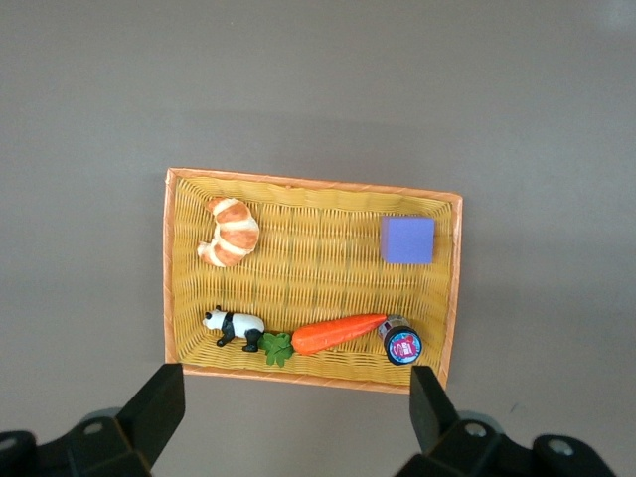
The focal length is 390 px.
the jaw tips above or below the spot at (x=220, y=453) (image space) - Above.
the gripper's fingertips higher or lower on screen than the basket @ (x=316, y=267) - Lower.
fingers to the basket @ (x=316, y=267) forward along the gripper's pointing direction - 41.3 centimeters.
